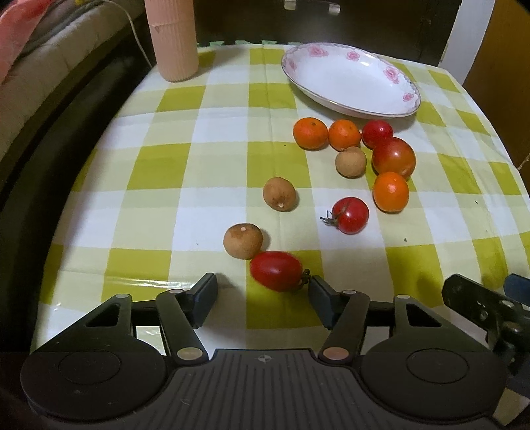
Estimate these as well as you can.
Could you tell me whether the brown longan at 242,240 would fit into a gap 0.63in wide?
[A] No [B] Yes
A
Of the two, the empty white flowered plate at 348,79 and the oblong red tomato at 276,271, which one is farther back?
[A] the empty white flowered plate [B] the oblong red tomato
A
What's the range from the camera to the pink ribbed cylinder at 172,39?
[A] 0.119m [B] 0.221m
B
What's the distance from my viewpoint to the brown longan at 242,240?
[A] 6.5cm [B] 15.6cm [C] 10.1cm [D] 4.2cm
B
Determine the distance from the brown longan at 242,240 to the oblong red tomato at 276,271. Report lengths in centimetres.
2.9cm.
